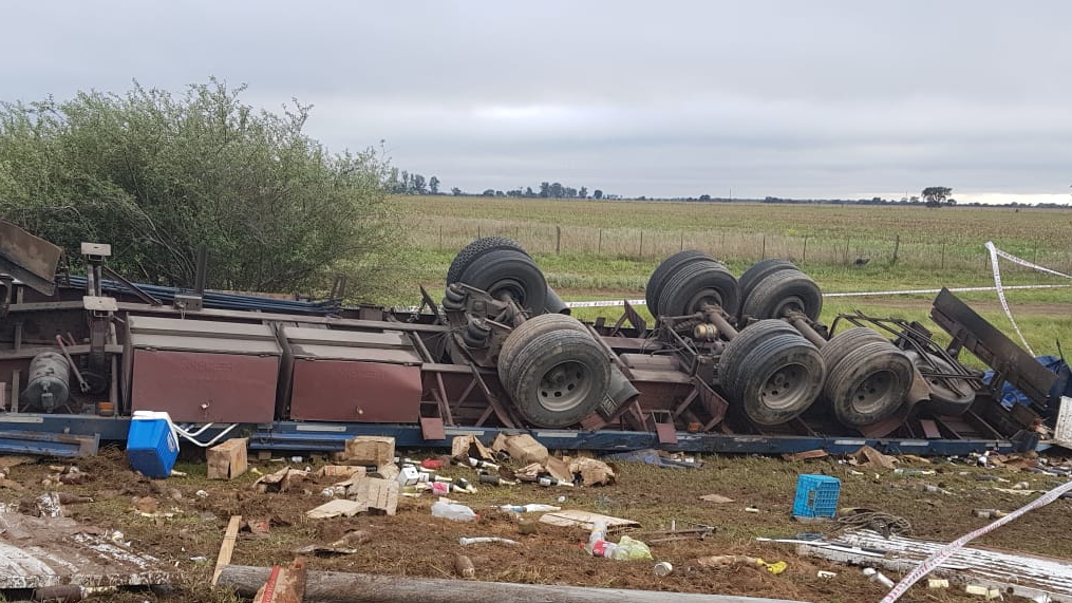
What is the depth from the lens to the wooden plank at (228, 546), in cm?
620.7
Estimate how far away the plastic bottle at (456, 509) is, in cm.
757.8
